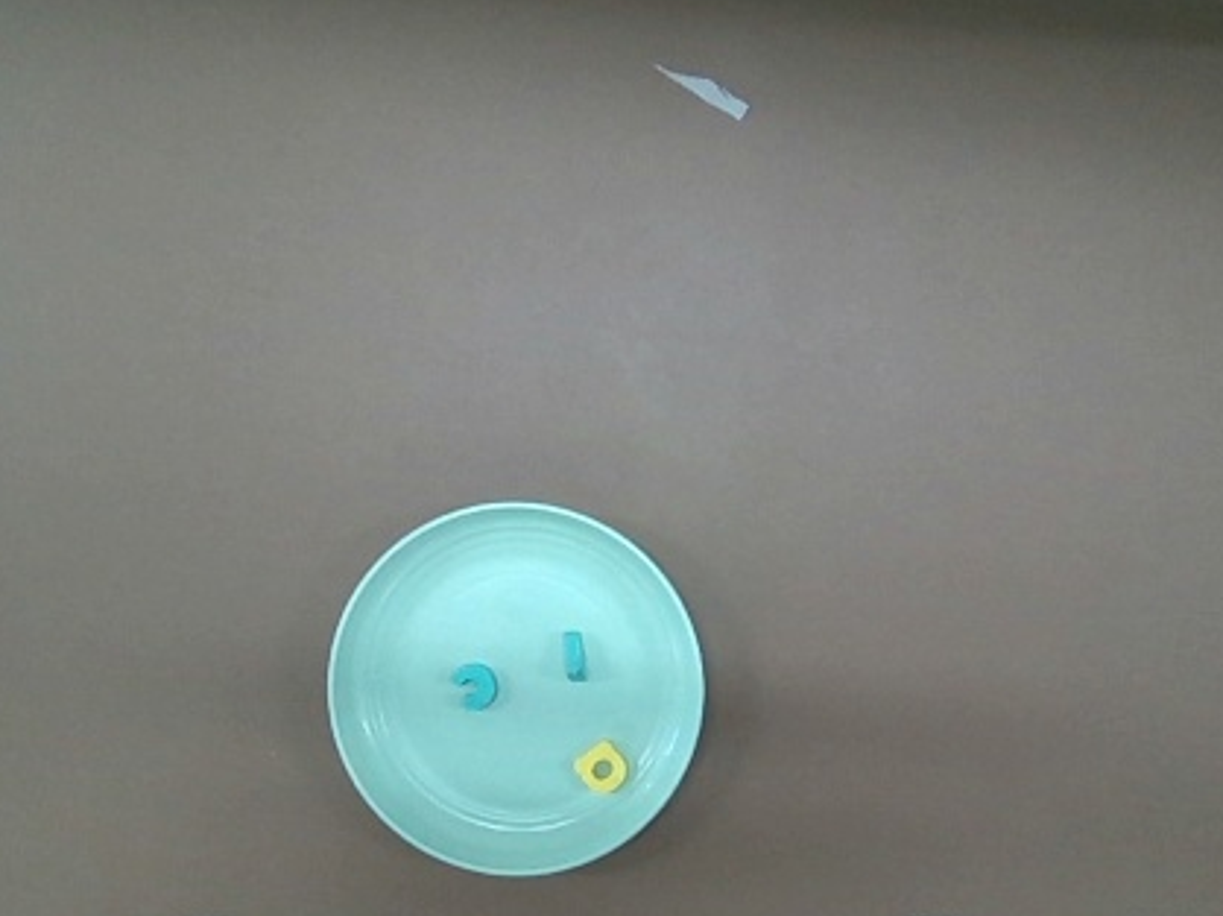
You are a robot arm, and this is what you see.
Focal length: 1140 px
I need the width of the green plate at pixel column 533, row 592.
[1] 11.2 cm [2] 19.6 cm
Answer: [2]
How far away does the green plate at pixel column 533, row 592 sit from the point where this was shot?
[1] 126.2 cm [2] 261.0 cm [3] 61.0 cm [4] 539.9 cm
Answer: [3]
